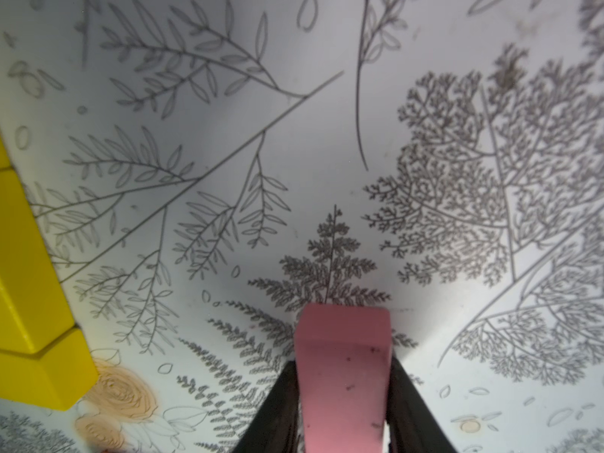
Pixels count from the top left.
What translation, sideways and vertical only, points the jaws at the light pink block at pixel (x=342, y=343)?
[A] 0.0 cm right, 2.2 cm down
[B] 0.0 cm right, 2.2 cm up
[B] 0.0 cm right, 2.2 cm up
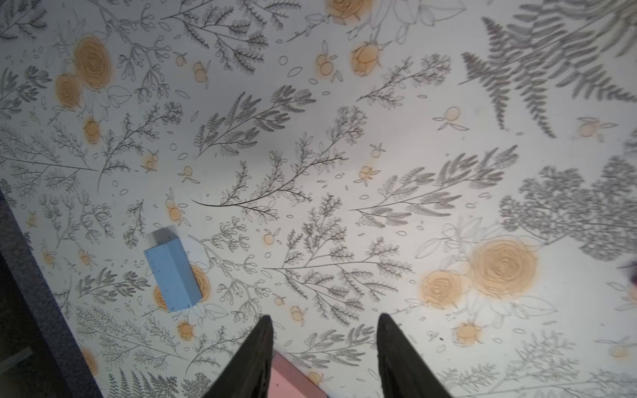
What translation, sideways and vertical only, points the jaws at the pink block at pixel (x=290, y=384)?
[A] 2.7 cm left, 13.8 cm down
[B] 2.7 cm left, 13.8 cm up
[C] 2.7 cm right, 13.8 cm up
[D] 2.7 cm right, 13.8 cm down
[A] 2.7 cm left, 13.8 cm down
